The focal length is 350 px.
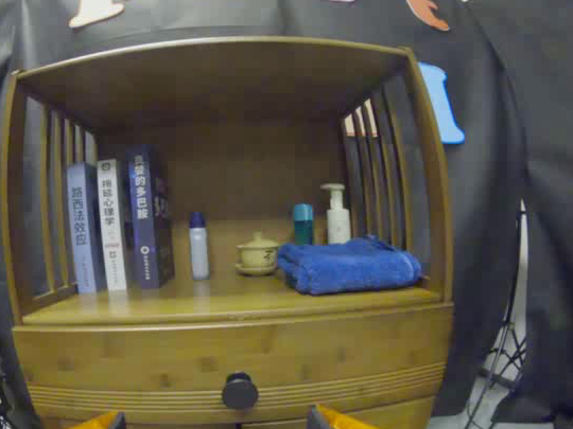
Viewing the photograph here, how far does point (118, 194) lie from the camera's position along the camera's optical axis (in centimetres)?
52.8

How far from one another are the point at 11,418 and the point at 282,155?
3.420 feet

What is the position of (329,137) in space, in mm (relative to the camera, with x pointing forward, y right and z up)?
(772, 101, 203)

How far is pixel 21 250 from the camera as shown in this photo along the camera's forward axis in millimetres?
333

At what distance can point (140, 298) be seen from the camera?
0.438m

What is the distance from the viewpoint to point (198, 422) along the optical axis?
32.1 centimetres

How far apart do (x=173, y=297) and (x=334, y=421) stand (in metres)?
0.374

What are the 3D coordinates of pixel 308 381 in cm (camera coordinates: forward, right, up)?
(35.1, 3.2, -21.3)

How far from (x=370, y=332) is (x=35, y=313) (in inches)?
16.15

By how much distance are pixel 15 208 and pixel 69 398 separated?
28.0 cm

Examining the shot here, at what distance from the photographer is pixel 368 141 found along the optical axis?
627mm

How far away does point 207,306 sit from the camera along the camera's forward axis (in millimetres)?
388

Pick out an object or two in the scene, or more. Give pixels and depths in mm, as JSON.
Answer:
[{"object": "closed drawer", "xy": [232, 367], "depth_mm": 336}, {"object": "lidded cup", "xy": [259, 253], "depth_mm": 608}, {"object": "small bottle", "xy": [198, 246], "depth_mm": 603}, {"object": "teal container", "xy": [302, 222], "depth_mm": 646}, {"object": "folded blue towel", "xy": [348, 267], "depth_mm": 437}]

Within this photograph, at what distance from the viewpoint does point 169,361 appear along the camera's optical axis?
323mm

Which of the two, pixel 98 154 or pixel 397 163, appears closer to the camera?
pixel 397 163

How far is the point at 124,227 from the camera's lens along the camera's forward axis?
537 millimetres

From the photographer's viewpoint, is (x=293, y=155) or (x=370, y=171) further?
(x=293, y=155)

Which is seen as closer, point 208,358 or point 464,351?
point 208,358
